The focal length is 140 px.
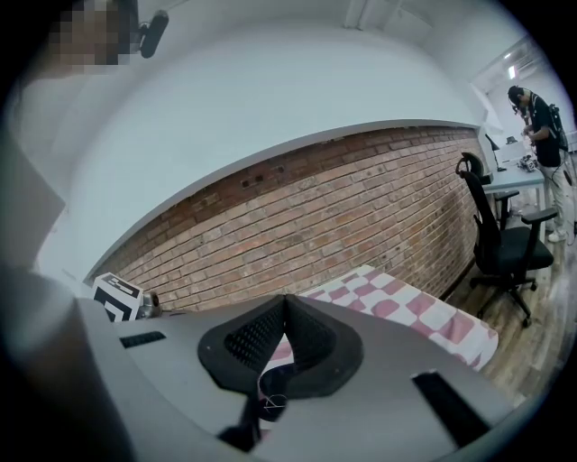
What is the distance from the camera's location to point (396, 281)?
16.31 inches

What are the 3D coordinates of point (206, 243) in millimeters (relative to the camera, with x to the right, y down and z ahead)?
(-429, 75, 647)

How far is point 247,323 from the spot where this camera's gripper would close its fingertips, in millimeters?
46

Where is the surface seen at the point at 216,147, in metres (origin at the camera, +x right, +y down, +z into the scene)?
(-0.315, -0.354, 0.503)

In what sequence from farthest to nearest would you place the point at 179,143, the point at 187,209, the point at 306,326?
the point at 187,209, the point at 179,143, the point at 306,326

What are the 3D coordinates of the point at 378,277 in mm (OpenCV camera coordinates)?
(374, 204, 497)

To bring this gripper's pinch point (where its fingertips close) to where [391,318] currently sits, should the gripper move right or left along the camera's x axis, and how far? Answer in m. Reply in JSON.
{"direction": "right", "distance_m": 0.291}

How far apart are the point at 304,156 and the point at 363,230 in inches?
19.29

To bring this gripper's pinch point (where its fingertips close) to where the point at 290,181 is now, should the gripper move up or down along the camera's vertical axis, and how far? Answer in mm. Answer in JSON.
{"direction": "up", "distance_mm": 284}

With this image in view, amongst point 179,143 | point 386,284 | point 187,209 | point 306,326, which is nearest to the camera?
point 306,326

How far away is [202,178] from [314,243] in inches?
23.21

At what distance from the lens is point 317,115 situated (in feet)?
1.669

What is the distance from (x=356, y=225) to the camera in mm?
658

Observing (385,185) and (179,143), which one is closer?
(179,143)

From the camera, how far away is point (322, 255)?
2.154ft

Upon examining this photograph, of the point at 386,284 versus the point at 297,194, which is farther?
the point at 297,194

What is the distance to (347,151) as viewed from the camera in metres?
0.652

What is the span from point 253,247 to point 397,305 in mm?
617

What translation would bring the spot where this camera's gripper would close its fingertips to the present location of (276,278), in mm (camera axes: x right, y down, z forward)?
(-57, 193, 548)

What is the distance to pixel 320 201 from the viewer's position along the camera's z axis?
0.654 m

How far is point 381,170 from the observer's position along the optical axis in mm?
658

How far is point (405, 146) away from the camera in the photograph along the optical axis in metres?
0.658

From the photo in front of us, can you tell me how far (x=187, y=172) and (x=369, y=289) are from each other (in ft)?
2.970

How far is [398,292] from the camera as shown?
360 millimetres

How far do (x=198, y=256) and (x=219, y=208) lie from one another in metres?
0.283

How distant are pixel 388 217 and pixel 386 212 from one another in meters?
0.032

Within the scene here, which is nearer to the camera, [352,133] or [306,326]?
[306,326]
